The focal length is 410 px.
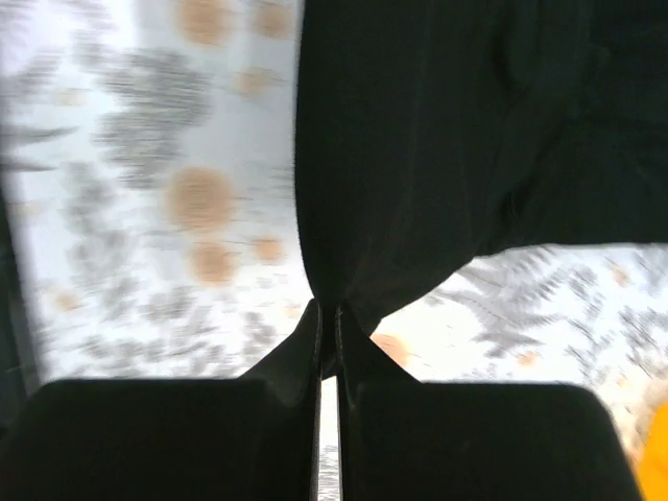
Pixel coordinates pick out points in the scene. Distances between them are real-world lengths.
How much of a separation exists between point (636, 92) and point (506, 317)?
175mm

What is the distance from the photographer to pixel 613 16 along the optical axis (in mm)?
254

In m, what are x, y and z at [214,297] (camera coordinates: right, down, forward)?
(-0.082, 0.029, 0.280)

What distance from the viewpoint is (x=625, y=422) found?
1.176 feet

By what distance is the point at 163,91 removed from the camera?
0.791ft

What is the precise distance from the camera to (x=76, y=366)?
281mm

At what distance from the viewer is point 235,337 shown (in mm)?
290

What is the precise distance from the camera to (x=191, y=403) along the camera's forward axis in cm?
3.3

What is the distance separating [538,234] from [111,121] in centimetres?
28.7

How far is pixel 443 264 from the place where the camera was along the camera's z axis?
280 millimetres

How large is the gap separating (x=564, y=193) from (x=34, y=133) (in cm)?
33.7

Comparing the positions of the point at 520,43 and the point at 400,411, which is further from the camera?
the point at 520,43

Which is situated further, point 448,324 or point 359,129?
point 448,324

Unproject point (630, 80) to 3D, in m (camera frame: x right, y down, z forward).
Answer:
(0.193, -0.114, 0.264)

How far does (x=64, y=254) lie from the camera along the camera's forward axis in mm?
259

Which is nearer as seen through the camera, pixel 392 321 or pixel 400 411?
pixel 400 411

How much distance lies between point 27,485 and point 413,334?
0.961 feet

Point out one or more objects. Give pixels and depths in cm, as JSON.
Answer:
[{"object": "shirt", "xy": [438, 146], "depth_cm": 25.5}]
